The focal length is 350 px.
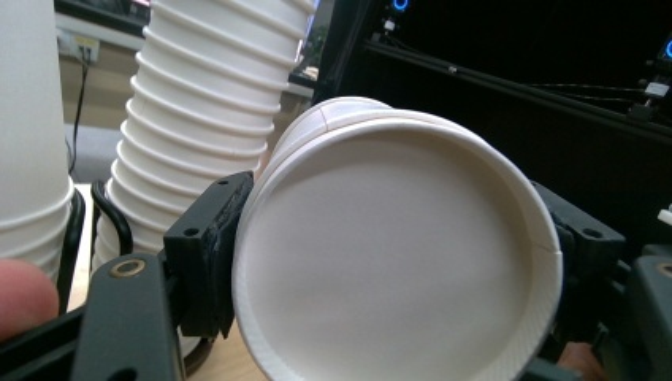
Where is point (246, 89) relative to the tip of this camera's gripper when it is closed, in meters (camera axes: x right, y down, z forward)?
(-0.060, -0.058, 0.081)

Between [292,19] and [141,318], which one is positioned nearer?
[141,318]

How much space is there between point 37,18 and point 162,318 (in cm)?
15.4

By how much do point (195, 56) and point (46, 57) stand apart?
0.201ft

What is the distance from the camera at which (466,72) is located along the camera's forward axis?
3.874 ft

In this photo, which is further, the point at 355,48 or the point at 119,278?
the point at 355,48

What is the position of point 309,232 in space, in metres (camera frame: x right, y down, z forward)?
(-0.006, 0.010, 0.083)

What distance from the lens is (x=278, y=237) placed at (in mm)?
83

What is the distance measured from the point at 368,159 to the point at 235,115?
137 millimetres

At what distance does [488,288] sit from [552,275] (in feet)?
0.047

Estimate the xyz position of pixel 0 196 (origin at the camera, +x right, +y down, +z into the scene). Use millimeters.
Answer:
(-139, 2, 142)

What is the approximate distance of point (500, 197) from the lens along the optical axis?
3.26 inches

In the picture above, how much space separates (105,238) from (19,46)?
11.8cm

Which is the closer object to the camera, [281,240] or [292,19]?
[281,240]

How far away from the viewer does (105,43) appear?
1285 millimetres

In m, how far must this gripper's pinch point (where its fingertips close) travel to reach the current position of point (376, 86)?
1.459

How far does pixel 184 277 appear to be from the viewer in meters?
0.075

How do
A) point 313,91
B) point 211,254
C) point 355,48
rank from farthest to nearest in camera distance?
point 313,91
point 355,48
point 211,254

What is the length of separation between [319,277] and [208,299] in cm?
2.6

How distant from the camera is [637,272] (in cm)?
6.6

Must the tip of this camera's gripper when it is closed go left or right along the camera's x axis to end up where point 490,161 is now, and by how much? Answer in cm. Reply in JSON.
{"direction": "right", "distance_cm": 2.5}

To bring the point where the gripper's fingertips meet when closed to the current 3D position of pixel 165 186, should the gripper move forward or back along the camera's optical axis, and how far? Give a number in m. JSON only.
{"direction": "forward", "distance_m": 0.083}

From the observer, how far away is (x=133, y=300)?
6.1 cm

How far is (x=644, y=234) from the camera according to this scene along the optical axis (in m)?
0.891

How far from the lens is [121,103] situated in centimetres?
141.3

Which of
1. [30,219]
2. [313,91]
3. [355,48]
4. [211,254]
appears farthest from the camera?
[313,91]

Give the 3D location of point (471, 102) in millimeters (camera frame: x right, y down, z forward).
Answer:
(475, -309, 1202)
